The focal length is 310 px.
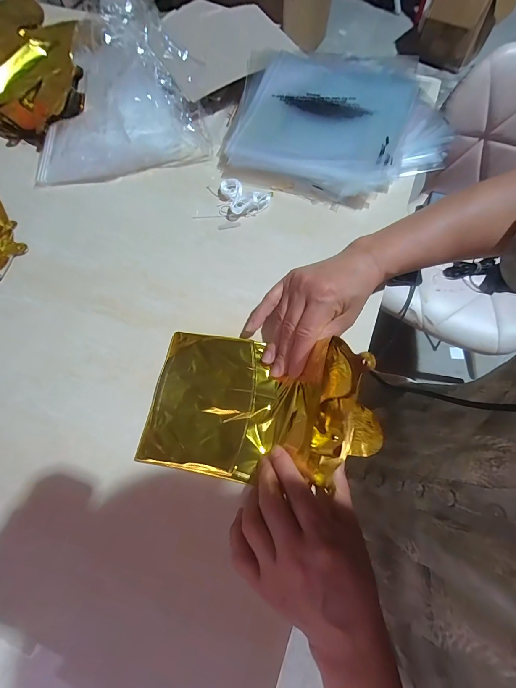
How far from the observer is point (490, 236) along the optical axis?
0.311 metres

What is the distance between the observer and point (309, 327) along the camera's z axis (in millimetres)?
278

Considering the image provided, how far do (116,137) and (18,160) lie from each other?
0.526 ft

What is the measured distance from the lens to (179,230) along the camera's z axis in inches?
15.33

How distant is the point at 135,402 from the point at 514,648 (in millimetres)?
319

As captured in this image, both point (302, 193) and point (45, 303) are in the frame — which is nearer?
point (45, 303)

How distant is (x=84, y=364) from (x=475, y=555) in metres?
0.372

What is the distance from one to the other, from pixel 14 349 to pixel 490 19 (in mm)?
2287

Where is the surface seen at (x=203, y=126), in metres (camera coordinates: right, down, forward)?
(-0.078, -0.311, 0.441)

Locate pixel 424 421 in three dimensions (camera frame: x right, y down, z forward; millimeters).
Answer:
(193, 89, 357)

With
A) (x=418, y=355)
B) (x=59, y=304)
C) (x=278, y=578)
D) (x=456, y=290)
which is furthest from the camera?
(x=418, y=355)

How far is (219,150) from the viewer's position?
42.6 centimetres

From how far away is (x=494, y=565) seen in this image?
0.659ft

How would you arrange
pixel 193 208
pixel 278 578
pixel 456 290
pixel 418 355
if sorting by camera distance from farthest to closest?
pixel 418 355, pixel 456 290, pixel 193 208, pixel 278 578

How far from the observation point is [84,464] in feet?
0.949

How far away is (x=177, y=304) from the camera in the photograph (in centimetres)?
34.4

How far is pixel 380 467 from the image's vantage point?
1.227ft

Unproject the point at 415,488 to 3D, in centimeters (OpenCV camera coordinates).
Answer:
(15.3, 14.0, 30.0)

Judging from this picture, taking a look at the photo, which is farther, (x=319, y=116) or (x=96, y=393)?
(x=319, y=116)

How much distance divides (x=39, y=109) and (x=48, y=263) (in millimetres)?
260

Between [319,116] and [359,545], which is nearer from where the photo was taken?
[359,545]

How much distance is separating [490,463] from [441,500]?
5.4 cm

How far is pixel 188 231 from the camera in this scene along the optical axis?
389 millimetres
